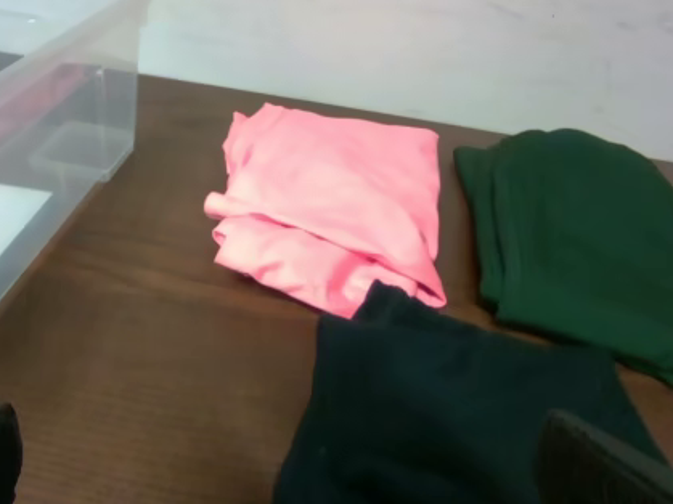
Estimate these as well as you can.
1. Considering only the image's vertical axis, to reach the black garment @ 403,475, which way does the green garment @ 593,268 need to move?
down
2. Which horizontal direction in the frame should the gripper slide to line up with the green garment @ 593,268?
right
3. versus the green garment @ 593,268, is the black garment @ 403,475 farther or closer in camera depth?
closer
